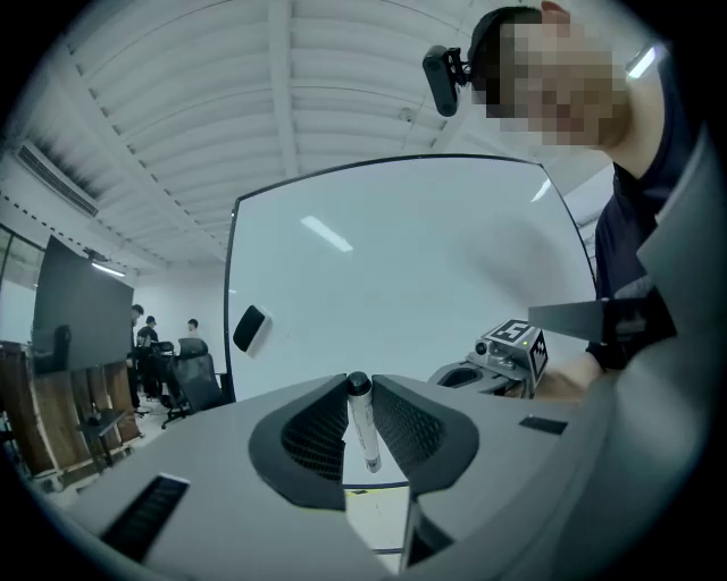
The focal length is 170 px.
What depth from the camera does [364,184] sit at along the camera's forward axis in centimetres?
44.4

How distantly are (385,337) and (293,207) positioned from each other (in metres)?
0.432

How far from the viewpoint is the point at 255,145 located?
1220 millimetres

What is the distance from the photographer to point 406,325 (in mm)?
350

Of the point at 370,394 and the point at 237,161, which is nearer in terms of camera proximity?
the point at 370,394

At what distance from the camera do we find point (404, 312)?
356 millimetres

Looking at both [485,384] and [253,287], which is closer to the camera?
[485,384]

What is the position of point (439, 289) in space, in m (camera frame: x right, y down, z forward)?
(0.174, 0.006, 0.356)

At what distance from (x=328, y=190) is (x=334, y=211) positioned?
0.084 metres

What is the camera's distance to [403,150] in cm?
155.9

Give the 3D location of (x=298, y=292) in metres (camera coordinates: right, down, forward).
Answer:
(-0.146, 0.012, 0.398)

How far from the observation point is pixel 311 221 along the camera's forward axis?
0.436 metres

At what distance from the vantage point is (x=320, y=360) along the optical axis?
35.7 centimetres

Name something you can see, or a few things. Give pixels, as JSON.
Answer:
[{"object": "thin white marker", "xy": [365, 429]}]

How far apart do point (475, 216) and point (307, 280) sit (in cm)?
46.1

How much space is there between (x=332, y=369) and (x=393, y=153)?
2112mm

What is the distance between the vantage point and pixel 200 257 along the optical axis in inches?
109.94

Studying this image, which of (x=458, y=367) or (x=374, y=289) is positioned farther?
(x=374, y=289)
